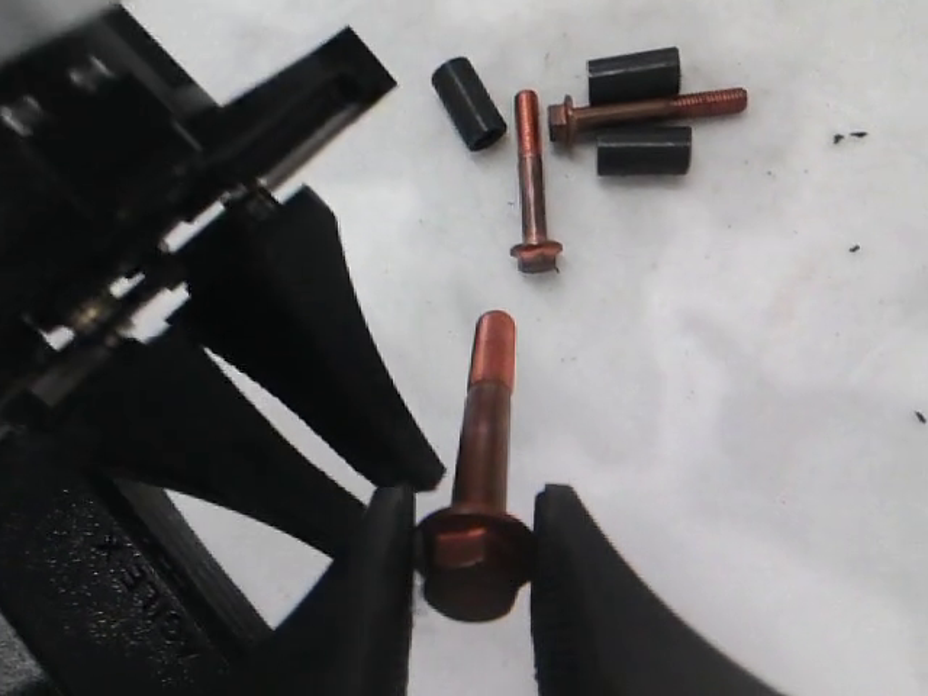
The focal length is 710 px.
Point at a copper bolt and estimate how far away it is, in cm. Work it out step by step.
Location: (537, 254)
Edge pixels: (537, 94), (537, 271)
Apparent span = 271 − 94 = 177 px
Real span ≈ 6.8 cm
Depth = focal length × real span ÷ apparent span = 710 × 6.8 ÷ 177 = 27.3 cm
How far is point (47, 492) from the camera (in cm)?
29.4
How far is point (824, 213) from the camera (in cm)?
25.4
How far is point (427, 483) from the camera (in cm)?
14.0
